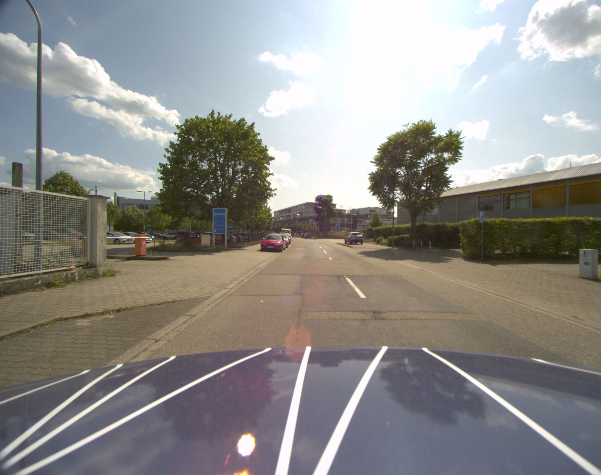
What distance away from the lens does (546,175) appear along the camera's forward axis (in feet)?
85.7

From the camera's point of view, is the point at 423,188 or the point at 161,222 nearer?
the point at 423,188

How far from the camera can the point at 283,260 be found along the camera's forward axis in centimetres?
1400

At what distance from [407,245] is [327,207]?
46.4 m

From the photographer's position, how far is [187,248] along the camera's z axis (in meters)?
17.1

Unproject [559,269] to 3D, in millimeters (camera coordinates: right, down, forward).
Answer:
(12157, 1502, 10111)

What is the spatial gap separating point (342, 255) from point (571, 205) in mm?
24815

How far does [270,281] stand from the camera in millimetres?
7871

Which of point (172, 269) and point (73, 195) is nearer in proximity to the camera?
point (172, 269)

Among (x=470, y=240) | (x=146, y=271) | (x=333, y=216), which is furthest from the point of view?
(x=333, y=216)

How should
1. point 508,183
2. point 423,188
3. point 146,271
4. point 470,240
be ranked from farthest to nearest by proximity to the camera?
1. point 508,183
2. point 423,188
3. point 470,240
4. point 146,271

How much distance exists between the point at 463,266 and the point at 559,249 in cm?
524

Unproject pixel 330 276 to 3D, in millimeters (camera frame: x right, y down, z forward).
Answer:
(1243, 1587, 9104)

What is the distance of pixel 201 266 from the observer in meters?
10.3

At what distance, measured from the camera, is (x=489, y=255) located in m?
12.6

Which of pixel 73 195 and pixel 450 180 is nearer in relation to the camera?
pixel 450 180

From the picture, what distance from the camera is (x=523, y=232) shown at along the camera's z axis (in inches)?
461

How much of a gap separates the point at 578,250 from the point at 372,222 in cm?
4356

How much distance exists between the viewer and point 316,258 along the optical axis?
1607 centimetres

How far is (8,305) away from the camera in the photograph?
4836 millimetres

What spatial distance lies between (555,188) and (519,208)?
3.77 m

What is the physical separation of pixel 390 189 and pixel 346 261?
34.3ft

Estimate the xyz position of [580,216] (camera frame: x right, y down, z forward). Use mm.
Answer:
(28030, -2051, 21417)
